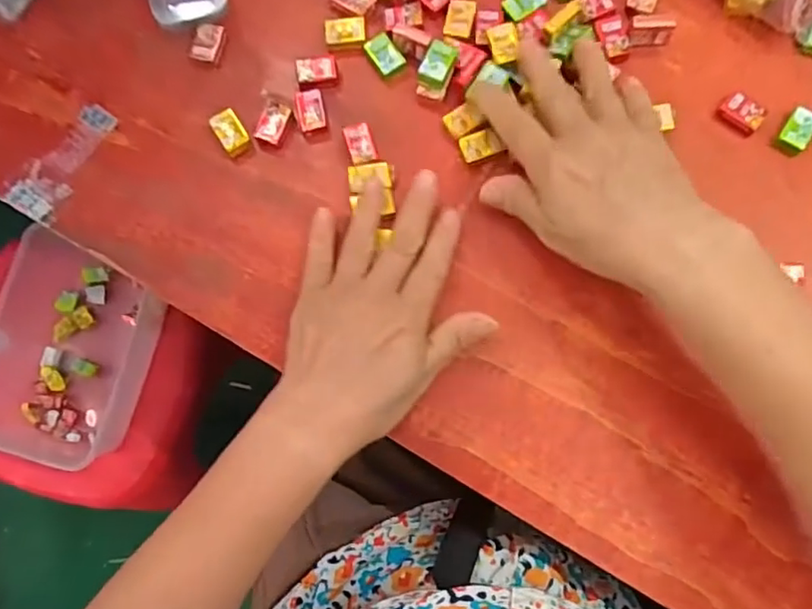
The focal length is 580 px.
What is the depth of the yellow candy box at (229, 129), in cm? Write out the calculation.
Edge pixels: (218, 112), (243, 153)
True size ≈ 3.1 cm
Apparent size = √((243 − 218)² + (153 − 112)²) = 48 px
Distance = focal length × true size ÷ apparent size = 580 × 3.1 ÷ 48 = 37.5 cm
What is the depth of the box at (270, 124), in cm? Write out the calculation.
Edge pixels: (281, 103), (264, 145)
True size ≈ 2.8 cm
Apparent size = √((281 − 264)² + (145 − 103)²) = 45 px
Distance = focal length × true size ÷ apparent size = 580 × 2.8 ÷ 45 = 36.1 cm
